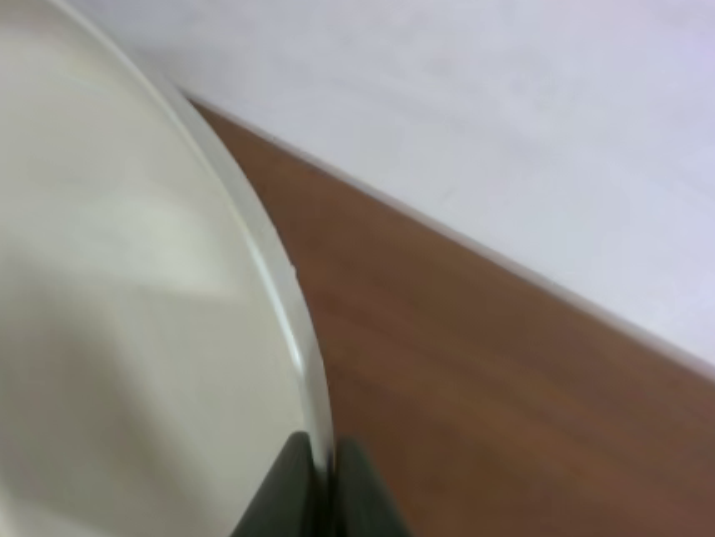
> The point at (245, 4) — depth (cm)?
35.0 cm
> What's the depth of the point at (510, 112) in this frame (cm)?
33.7 cm
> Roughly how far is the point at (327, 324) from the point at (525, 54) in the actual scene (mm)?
199 mm
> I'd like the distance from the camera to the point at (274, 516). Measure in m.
0.064 m
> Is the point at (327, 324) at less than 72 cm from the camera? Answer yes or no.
Yes
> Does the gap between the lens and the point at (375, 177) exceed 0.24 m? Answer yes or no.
Yes
